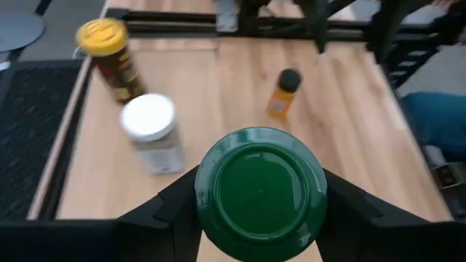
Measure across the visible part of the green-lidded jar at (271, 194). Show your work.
Real size ≈ 4.3 cm
Opposite edges: (196, 194), (326, 194)
Size in the image = 326 − 196 = 130 px
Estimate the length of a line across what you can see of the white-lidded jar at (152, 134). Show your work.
Real size ≈ 4.2 cm
Opposite edges: (131, 138), (176, 130)
Size in the image = √((176 − 131)² + (138 − 130)²) = 46 px
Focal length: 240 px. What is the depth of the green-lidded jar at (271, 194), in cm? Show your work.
Depth = focal length × real size ÷ size in the image = 240 × 4.3 ÷ 130 = 7.9 cm
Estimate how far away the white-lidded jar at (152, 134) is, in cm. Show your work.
Depth = focal length × real size ÷ size in the image = 240 × 4.2 ÷ 46 = 21.9 cm
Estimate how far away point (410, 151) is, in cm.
53.4
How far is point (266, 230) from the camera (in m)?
0.073
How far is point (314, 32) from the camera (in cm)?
27.0
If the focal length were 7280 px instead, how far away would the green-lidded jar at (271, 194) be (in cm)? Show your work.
Depth = focal length × real size ÷ size in the image = 7280 × 4.3 ÷ 130 = 240.8 cm
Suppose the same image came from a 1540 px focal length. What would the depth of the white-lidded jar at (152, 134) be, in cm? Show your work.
Depth = focal length × real size ÷ size in the image = 1540 × 4.2 ÷ 46 = 140.6 cm
